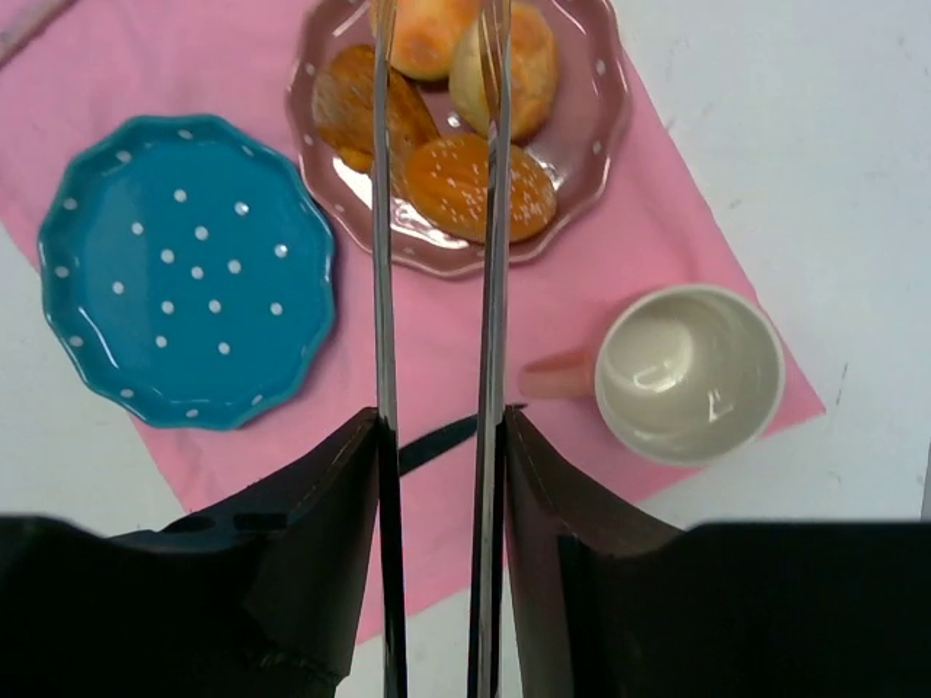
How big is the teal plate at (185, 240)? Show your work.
Real size: about 19.1 cm
Edges: (186, 117), (186, 425)
Size in the image = 425 - 117 = 308 px
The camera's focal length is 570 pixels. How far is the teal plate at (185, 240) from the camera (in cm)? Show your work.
Distance = focal length * real size / size in the image = 570 * 19.1 / 308 = 35.3 cm
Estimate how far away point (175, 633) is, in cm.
5.1
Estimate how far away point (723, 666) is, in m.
0.03
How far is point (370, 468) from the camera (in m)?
0.13
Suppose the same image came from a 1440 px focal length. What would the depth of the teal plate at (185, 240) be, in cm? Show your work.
Distance = focal length * real size / size in the image = 1440 * 19.1 / 308 = 89.3 cm
